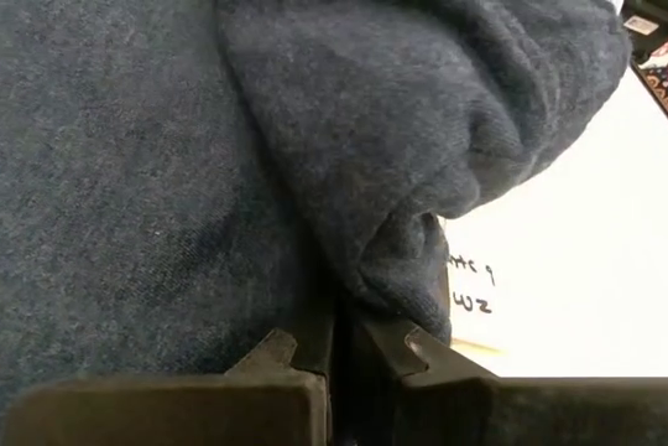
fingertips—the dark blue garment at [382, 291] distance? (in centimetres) 3.0
